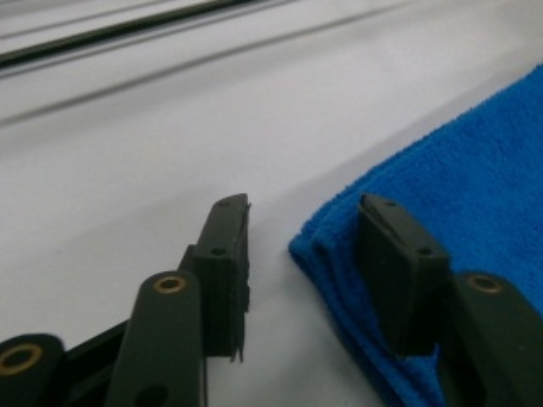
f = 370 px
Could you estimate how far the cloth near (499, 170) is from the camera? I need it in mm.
133 mm or so.
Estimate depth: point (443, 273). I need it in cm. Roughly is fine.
Depth: 7 cm.
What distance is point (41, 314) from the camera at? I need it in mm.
It's about 97 mm away.
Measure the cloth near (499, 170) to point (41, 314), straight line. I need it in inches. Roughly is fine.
Roughly 6 in in a straight line.
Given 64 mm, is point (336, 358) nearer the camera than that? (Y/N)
N.
